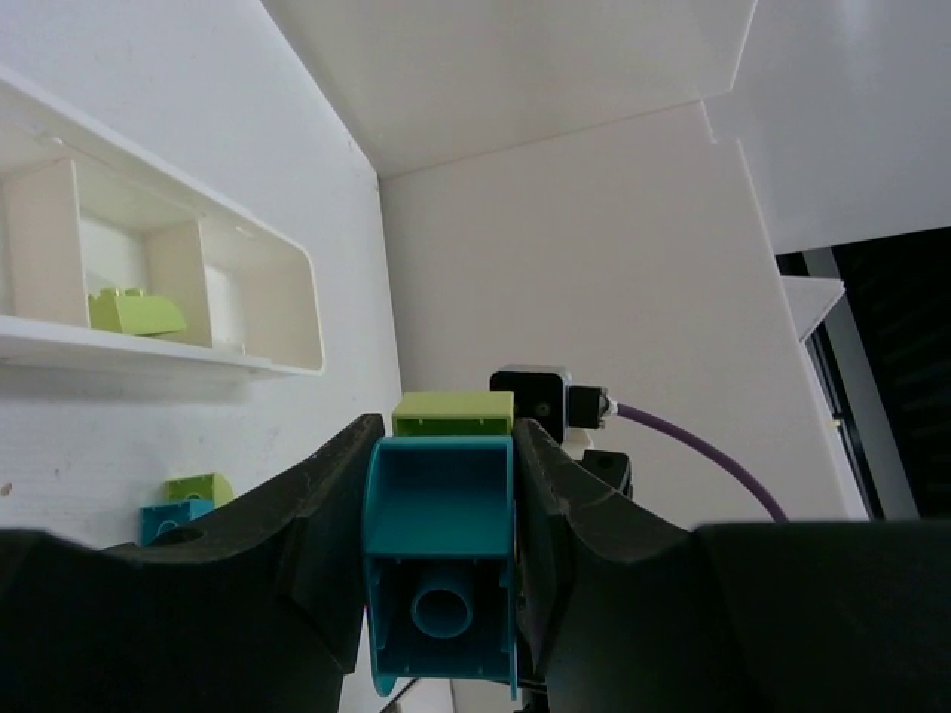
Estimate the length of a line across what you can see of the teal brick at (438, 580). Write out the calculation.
Physical size ≈ 5.1 cm
Edge pixels: (437, 436), (440, 677)
Apparent size = √((440 - 437)² + (677 - 436)²) = 241 px
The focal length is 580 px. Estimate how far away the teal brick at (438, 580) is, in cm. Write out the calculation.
Depth = focal length × physical size / apparent size = 580 × 5.1 / 241 = 12.3 cm
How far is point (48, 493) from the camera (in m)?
0.256
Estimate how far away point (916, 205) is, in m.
1.220
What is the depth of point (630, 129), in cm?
87.6
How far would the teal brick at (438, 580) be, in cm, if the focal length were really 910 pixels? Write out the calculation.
Depth = focal length × physical size / apparent size = 910 × 5.1 / 241 = 19.3 cm
